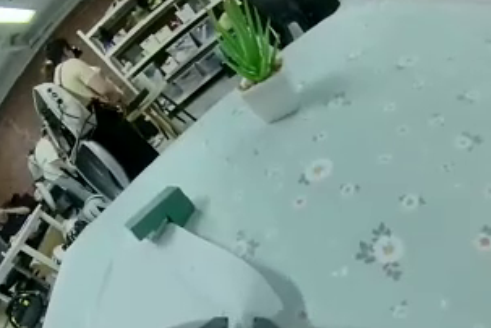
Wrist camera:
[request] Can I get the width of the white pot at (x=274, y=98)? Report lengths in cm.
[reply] Approx. 4.7 centimetres.
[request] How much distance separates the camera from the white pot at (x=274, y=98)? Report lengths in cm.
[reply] Approx. 23.0 centimetres.
